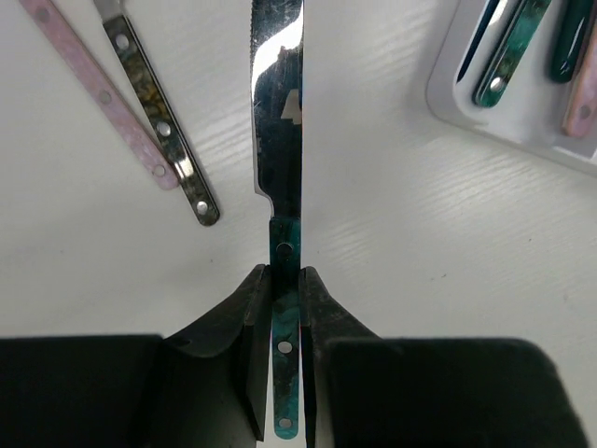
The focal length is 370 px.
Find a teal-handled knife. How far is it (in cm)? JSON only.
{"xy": [529, 13], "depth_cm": 17.5}
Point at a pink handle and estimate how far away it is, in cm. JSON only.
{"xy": [47, 22], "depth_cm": 17.9}
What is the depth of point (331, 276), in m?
0.225
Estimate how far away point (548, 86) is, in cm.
18.8
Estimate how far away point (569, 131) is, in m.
0.180
